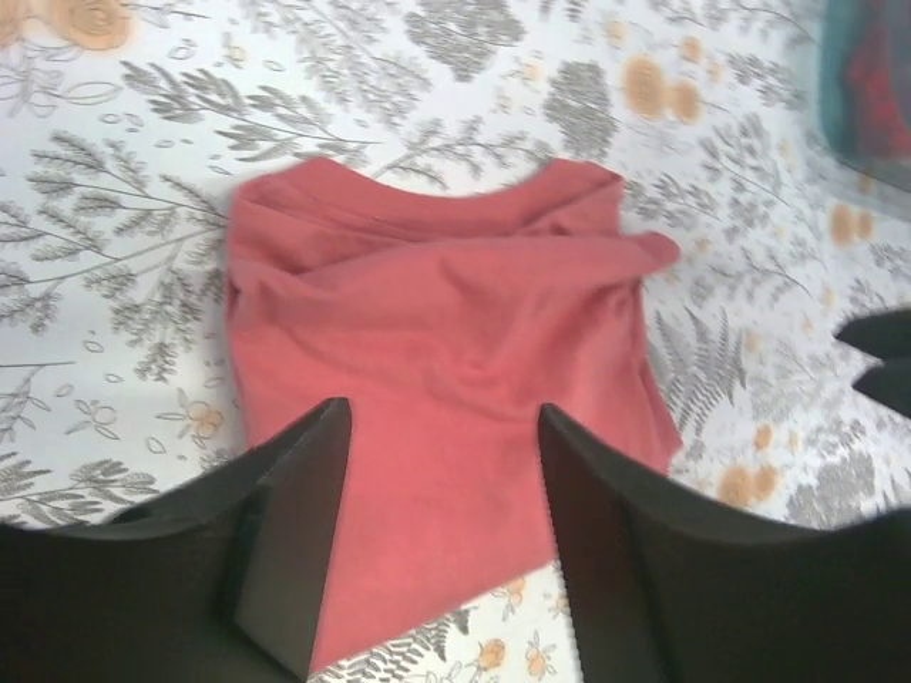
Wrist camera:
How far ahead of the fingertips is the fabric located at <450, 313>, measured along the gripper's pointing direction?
0.108 m forward.
